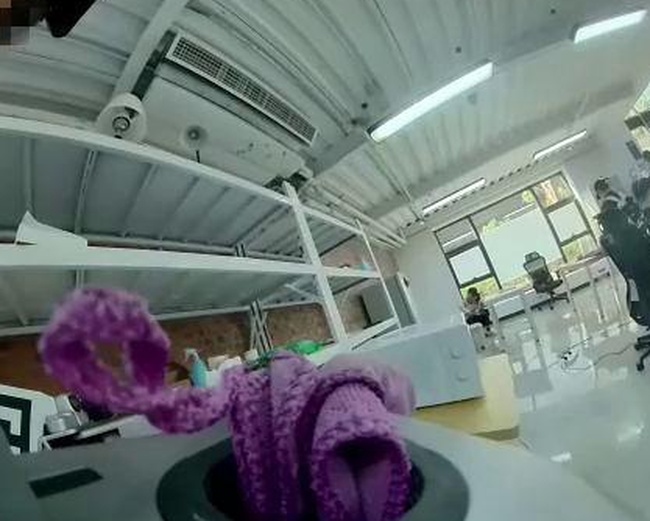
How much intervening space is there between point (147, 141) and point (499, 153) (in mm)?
4444

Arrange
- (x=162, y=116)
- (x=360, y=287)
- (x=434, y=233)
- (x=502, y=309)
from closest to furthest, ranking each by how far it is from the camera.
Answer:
(x=162, y=116) < (x=360, y=287) < (x=502, y=309) < (x=434, y=233)

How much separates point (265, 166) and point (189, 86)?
34.77 inches

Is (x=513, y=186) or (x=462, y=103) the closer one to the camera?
(x=462, y=103)

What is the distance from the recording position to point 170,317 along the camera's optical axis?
3.453 ft

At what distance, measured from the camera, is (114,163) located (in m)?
0.65

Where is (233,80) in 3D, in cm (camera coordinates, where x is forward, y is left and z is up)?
(124.6, 55.6, 114.2)

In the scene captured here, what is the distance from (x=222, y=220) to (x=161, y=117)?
2.637ft

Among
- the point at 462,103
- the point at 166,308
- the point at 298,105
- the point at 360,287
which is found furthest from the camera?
the point at 360,287

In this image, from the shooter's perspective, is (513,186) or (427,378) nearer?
(427,378)

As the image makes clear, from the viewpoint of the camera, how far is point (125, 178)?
2.412 feet

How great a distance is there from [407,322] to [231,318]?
2146 millimetres

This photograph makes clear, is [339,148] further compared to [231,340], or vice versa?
[339,148]

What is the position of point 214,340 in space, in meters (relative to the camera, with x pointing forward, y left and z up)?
(1.261, 0.661, -0.470)

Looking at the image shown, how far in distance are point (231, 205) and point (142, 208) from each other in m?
0.44

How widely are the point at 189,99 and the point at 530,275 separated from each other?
587.1cm

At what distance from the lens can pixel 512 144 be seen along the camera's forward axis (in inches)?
119.21

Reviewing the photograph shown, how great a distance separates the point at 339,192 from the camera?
3.41m

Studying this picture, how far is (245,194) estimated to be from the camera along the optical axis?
114.2cm

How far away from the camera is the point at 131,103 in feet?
2.35

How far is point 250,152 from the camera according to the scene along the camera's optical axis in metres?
1.75

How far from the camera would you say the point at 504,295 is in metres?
2.96

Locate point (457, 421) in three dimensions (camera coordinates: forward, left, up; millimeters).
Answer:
(518, -378, -440)
